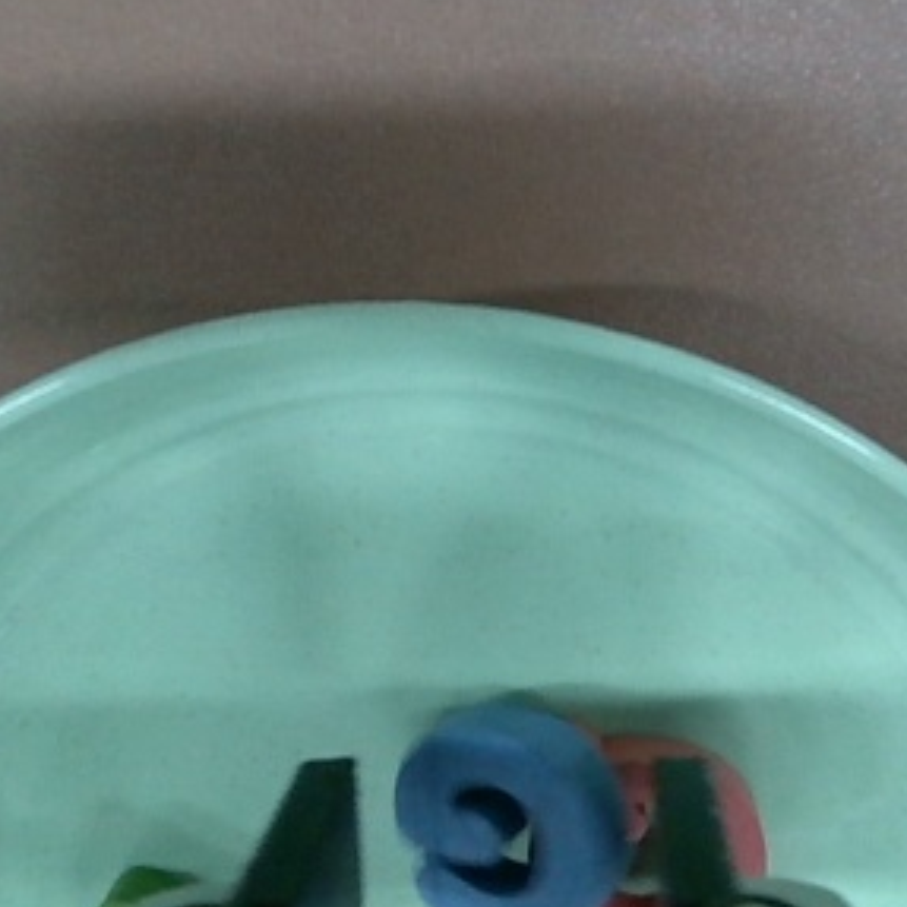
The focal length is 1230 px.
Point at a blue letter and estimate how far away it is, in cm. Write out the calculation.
Position in the image: (504, 823)
Endpoints: (417, 856), (621, 788)
Size in the image = √((621 - 417)² + (856 - 788)²) = 215 px
Physical size ≈ 2.8 cm
Depth = focal length · physical size / size in the image = 1230 · 2.8 / 215 = 16.0 cm
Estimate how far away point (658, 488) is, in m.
0.16
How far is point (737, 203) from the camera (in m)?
0.16
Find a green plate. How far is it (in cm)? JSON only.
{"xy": [39, 529], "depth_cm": 15.9}
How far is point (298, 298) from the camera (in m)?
0.16
